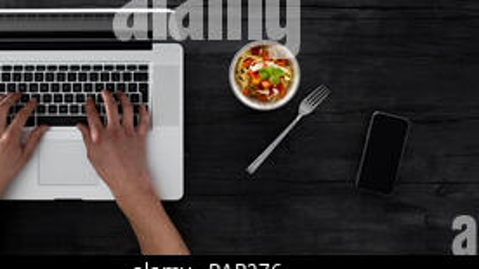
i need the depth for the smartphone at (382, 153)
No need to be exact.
The smartphone at (382, 153) appears at a camera distance of 1.4 meters.

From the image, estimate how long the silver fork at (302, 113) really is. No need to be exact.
The object referred to as the silver fork at (302, 113) is roughly 0.2 meters long.

